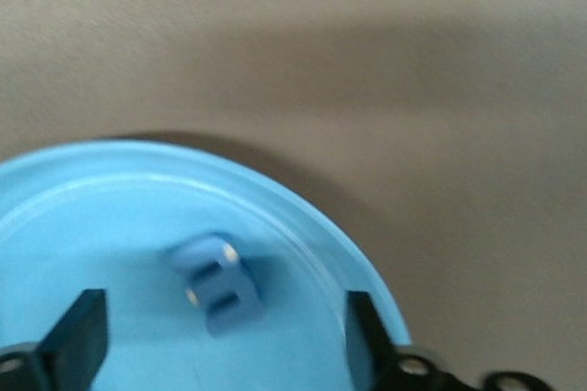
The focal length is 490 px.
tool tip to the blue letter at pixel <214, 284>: 0.017 m
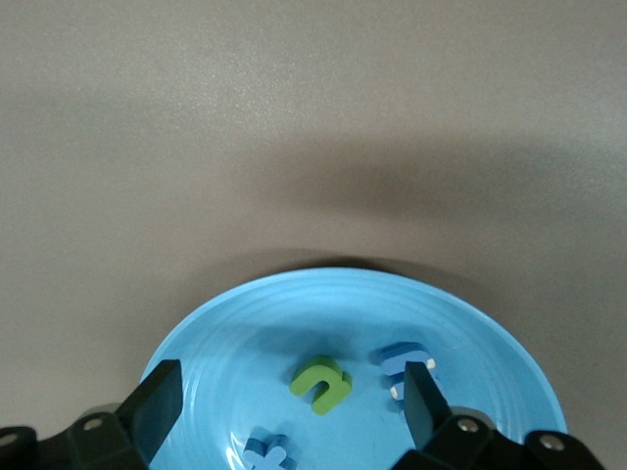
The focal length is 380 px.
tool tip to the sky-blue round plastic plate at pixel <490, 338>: 0.086 m
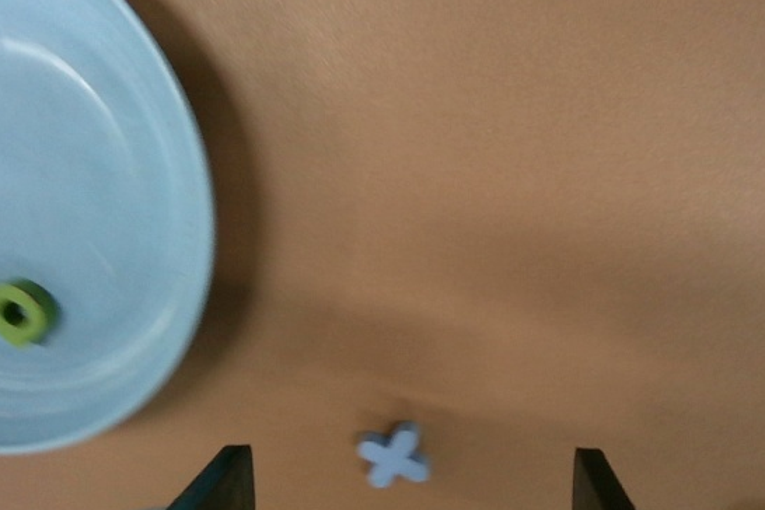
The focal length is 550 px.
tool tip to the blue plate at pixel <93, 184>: 0.161 m
